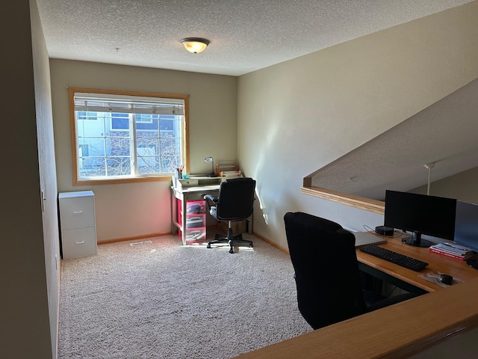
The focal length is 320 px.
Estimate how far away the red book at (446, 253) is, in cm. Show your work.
Opposite edges: (430, 247), (467, 257)
Physical size ~ 25.3 cm
Size in the image = sqrt((467 - 430)**2 + (257 - 247)**2) = 38 px
Distance = focal length * physical size / size in the image = 320 * 25.3 / 38 = 213.1 cm
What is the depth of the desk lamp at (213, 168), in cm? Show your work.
Opposite edges: (208, 156), (212, 177)
Physical size ~ 31.7 cm
Size in the image = sqrt((212 - 208)**2 + (177 - 156)**2) = 21 px
Distance = focal length * physical size / size in the image = 320 * 31.7 / 21 = 483.0 cm
